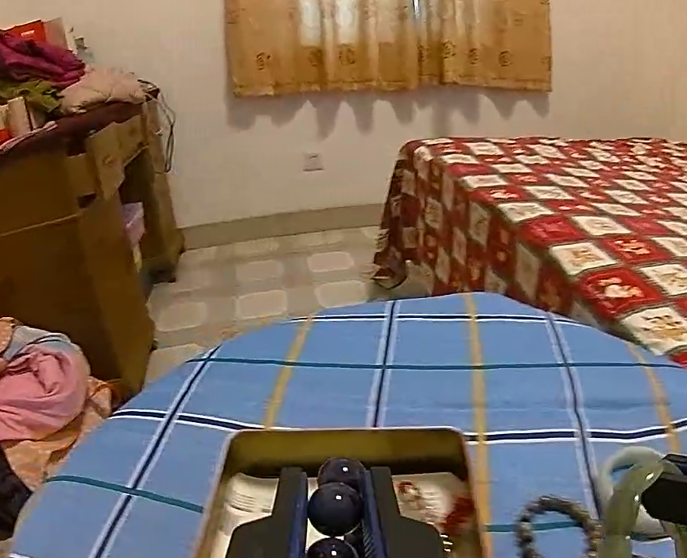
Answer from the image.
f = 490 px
Q: Who's closer to the camera, pixel <91, 10> or the tin near <350, 441>?
A: the tin near <350, 441>
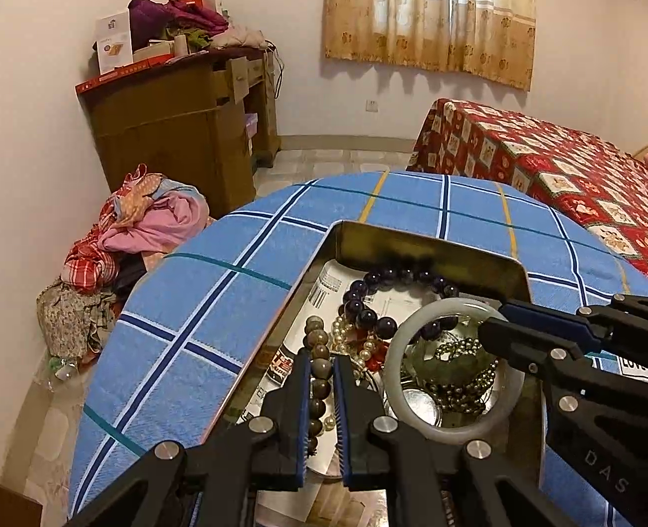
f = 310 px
Q: Who's closer to the camera, the red patterned cover near <564, 167> or the open tin near <430, 254>?
A: the open tin
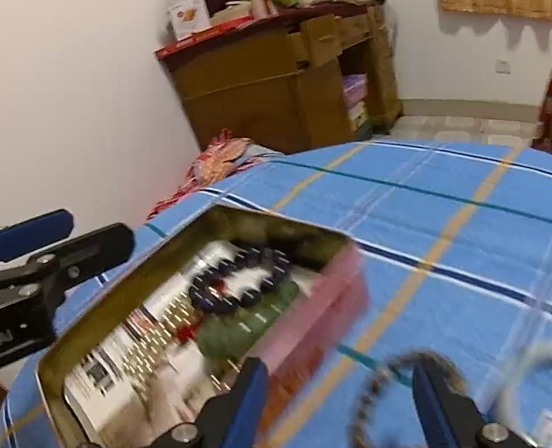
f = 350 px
Q: Who's closer to the camera, pixel <519, 438> or pixel <356, 65>?
A: pixel <519, 438>
